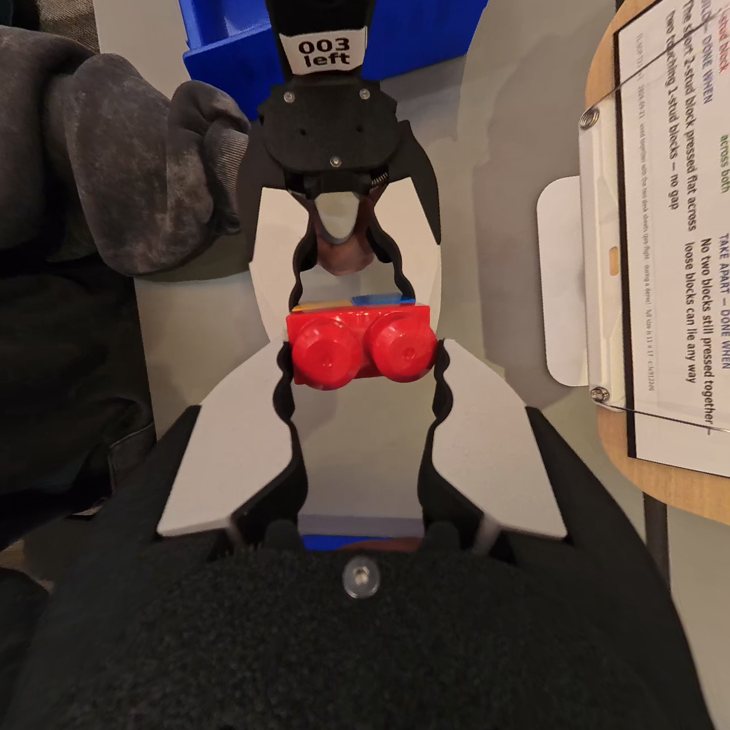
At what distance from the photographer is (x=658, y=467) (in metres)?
0.210

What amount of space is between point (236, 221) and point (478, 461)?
0.355 metres

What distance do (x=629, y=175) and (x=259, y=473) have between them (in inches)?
11.08

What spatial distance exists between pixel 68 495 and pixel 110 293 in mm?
296

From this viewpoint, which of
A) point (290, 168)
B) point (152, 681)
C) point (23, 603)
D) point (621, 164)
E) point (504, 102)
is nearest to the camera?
point (152, 681)

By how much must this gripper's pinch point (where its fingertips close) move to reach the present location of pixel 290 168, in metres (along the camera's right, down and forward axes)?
(-0.039, -0.094, 0.018)

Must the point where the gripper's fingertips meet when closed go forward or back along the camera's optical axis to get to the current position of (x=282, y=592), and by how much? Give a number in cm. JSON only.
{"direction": "back", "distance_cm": 9.6}

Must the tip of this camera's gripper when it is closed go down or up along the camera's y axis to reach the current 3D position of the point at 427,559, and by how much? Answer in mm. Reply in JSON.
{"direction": "down", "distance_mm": 42}

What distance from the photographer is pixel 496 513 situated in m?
0.062

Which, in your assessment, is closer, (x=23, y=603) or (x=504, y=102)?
(x=504, y=102)

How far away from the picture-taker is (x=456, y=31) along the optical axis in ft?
0.984

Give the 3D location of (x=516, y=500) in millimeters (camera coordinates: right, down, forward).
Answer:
(32, 29, 65)

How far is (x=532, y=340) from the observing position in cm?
34.8

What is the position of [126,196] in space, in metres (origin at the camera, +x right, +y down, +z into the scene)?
(-0.226, -0.160, 0.290)

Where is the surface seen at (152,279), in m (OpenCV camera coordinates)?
(-0.265, -0.107, 0.382)

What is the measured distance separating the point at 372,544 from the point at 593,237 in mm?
369

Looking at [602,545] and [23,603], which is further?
[23,603]

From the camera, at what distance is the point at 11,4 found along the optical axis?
3.453 feet

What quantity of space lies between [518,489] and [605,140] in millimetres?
259

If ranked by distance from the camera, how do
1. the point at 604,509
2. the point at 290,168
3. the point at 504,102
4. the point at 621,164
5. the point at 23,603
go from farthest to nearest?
the point at 23,603
the point at 504,102
the point at 621,164
the point at 290,168
the point at 604,509

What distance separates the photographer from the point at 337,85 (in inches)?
6.48

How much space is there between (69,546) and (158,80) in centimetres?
63.2

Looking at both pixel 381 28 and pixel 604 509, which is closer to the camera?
pixel 604 509

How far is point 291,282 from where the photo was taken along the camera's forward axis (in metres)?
0.160

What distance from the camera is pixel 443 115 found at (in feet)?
1.116

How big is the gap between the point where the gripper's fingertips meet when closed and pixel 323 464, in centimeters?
27.4

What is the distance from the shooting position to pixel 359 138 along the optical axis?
0.537ft
